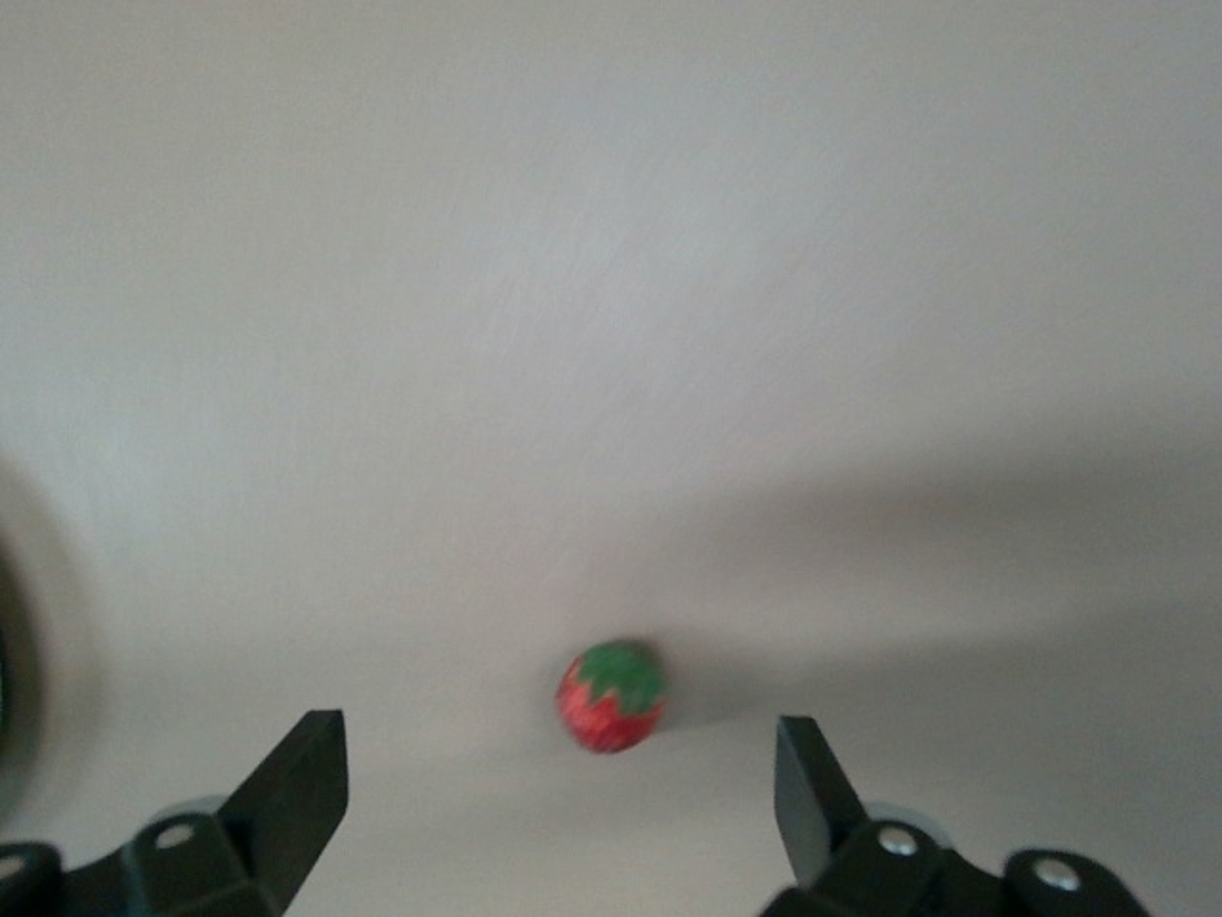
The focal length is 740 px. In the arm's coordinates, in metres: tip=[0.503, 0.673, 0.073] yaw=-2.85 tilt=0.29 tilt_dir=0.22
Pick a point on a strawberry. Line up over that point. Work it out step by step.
Strawberry: at (611, 696)
Where the gripper would land: (647, 627)
Error right in the image ≈ -0.006 m
Error up in the image ≈ -0.017 m
Image right, in the arm's axes = (cos(yaw), sin(yaw)) = (cos(-2.85), sin(-2.85)) = (-0.958, -0.287)
Image up, in the arm's axes = (-sin(yaw), cos(yaw)) = (0.287, -0.958)
Move = error right * image right + error up * image up = -0.006 * (-0.958, -0.287) + (-0.017) * (0.287, -0.958) = (0.001, 0.018) m
Goal = tip + move = (0.503, 0.673) + (0.001, 0.018) = (0.504, 0.691) m
Length of the move = sqrt(0.001^2 + 0.018^2) = 0.018 m
Lined up to begin with (within 0.02 m)? 0.018 < 0.02, so yes
